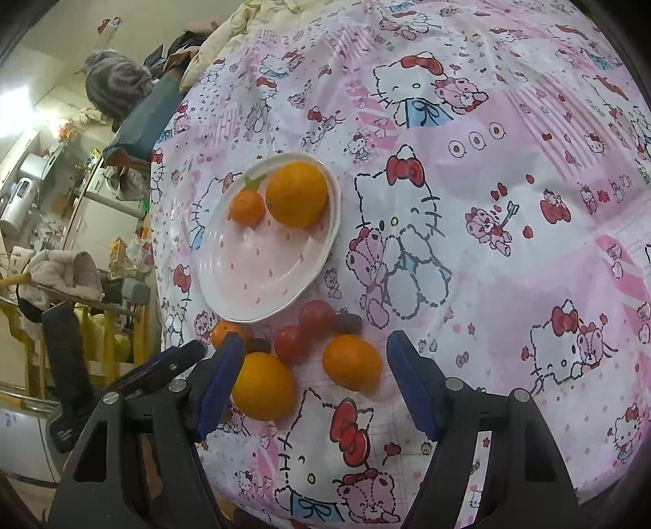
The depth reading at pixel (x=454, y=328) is 137 mm.
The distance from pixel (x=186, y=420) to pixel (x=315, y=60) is 471 mm.
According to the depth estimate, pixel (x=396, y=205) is 182 mm from the camera.
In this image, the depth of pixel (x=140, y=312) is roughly 1259 mm.
